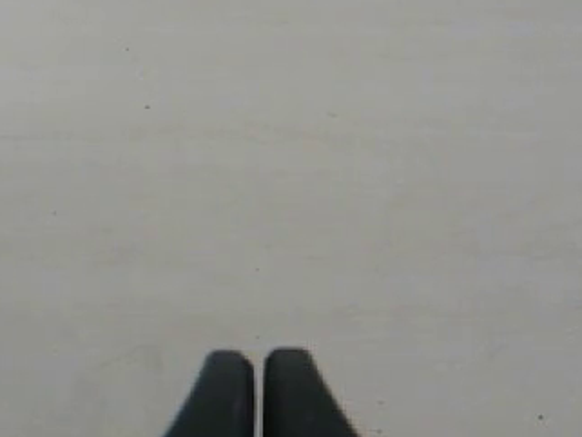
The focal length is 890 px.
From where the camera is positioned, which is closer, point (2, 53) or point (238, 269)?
point (238, 269)

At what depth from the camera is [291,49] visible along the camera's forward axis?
54.8 cm

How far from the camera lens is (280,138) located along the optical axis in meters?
0.47

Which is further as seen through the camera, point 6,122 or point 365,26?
point 365,26

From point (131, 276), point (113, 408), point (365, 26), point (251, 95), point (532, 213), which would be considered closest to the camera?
point (113, 408)

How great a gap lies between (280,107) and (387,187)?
0.09 meters

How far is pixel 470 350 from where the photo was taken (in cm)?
36.4

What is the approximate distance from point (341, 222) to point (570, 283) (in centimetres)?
10.5

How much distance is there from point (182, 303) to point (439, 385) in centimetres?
10.9

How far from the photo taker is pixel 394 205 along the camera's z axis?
43.3cm

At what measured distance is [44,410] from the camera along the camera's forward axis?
328mm

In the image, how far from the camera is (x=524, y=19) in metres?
0.60

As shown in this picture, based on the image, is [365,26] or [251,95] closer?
[251,95]

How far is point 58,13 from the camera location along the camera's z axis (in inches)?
22.40

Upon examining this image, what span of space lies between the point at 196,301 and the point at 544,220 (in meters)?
0.17

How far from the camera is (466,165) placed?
46.3 centimetres

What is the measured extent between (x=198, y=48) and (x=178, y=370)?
0.26m

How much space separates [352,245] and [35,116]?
0.622 feet

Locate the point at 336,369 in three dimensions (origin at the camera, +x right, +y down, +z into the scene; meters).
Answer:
(0.018, 0.058, 0.352)

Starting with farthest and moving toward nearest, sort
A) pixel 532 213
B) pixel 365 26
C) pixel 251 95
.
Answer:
pixel 365 26
pixel 251 95
pixel 532 213

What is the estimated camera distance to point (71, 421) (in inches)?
12.80

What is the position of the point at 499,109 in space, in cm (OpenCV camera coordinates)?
(11.8, -6.2, 50.7)

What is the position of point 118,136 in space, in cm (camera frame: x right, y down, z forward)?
(-9.0, -4.3, 46.6)
